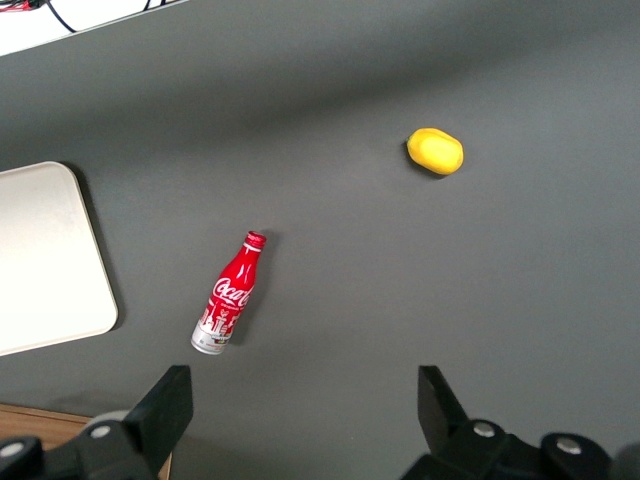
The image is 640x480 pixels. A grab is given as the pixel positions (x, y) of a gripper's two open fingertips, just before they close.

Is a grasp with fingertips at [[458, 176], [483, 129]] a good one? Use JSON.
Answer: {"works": false, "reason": "slips"}

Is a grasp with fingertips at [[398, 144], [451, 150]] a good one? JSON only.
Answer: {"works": false, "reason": "finger_hits_object"}

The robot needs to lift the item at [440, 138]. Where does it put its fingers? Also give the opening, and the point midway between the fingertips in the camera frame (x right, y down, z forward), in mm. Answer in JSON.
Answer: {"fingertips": [[419, 174], [446, 129]], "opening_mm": 73, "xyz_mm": [156, -128, 554]}

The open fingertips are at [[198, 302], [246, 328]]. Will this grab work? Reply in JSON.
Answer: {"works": true}

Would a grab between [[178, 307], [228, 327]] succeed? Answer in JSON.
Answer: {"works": false, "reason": "finger_hits_object"}

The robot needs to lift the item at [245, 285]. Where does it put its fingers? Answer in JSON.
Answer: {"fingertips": [[211, 279], [255, 300]]}

